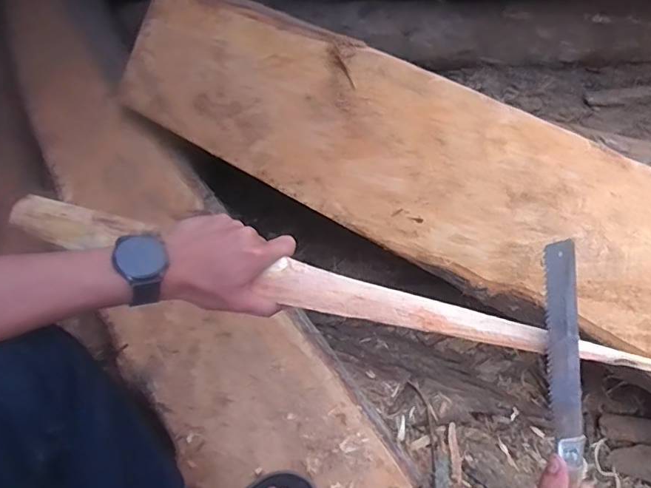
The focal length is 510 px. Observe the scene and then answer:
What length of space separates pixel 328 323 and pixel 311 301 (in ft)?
1.835

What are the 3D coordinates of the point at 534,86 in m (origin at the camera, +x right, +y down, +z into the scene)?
(0.526, -0.396, 1.250)

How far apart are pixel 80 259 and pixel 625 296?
0.661m

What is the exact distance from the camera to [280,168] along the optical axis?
897 mm

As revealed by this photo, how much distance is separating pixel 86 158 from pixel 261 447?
677 millimetres

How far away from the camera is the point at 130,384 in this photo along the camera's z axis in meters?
0.841

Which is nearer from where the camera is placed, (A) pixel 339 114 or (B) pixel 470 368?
(A) pixel 339 114

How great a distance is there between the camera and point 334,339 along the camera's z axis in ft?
3.402

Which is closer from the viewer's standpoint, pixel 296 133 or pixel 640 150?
pixel 296 133

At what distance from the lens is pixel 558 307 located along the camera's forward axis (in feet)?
1.276

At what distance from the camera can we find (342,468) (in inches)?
27.80

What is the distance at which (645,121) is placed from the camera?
117.6 centimetres

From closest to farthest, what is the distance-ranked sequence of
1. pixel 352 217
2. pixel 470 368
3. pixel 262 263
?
pixel 262 263, pixel 352 217, pixel 470 368

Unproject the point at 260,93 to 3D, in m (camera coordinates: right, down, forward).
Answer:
(-0.114, -0.265, 0.912)

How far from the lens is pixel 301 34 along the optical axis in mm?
877

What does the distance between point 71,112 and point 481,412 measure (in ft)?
3.287

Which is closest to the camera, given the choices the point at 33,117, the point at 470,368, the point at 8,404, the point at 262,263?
the point at 8,404

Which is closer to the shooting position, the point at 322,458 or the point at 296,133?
the point at 322,458

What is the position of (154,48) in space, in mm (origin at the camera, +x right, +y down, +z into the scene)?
(-326, -375, 1010)

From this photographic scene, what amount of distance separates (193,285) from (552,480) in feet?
1.133

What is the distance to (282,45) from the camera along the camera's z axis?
0.888 metres

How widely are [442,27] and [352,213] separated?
71.7 cm

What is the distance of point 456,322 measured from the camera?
440mm
